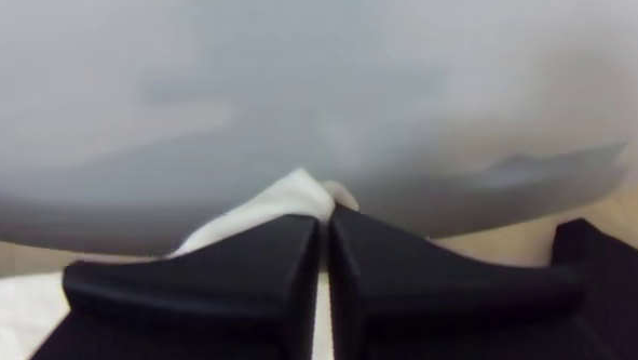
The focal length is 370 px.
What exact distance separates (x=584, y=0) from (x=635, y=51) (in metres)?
0.096

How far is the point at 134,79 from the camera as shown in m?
0.163

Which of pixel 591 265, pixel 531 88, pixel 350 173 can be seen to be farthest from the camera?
pixel 350 173

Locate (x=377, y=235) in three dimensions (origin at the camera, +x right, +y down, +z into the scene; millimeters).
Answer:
(11, 11, 73)

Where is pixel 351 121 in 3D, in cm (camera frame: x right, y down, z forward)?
(1.9, -3.3, 21.0)

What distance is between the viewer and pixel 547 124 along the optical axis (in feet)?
0.801

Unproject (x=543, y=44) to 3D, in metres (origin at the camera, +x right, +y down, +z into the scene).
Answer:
(0.131, -0.073, 0.176)

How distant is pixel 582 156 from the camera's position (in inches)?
11.58

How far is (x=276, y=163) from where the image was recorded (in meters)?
0.235

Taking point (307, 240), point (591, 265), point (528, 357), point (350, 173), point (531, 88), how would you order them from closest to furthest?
1. point (528, 357)
2. point (307, 240)
3. point (591, 265)
4. point (531, 88)
5. point (350, 173)

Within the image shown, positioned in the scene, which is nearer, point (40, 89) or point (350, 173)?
point (40, 89)

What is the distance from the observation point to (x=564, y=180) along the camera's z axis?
32.4cm

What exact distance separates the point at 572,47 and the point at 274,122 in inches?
7.42

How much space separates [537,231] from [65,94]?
30.7 centimetres

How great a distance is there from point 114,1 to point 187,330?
0.143 meters

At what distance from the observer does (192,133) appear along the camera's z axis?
0.662ft

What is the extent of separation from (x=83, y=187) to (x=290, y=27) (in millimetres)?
199

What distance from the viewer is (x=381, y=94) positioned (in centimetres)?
19.4

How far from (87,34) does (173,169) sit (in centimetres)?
10.9

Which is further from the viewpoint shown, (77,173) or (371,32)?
(77,173)

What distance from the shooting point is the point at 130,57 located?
0.497 feet

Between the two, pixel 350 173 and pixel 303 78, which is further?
pixel 350 173

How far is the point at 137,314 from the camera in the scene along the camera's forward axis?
0.128 feet
